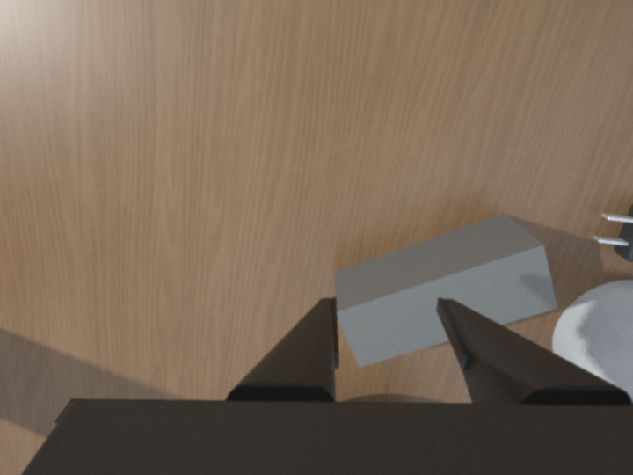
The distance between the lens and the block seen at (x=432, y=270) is 8 inches.
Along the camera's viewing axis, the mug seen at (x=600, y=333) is 9 inches out.
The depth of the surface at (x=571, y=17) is 8 inches.
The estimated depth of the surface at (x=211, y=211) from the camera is 9 inches.
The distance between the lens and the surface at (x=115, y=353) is 11 inches.
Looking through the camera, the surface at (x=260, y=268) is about 10 inches away.
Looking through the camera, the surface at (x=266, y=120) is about 8 inches away.
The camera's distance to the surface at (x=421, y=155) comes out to 9 inches.
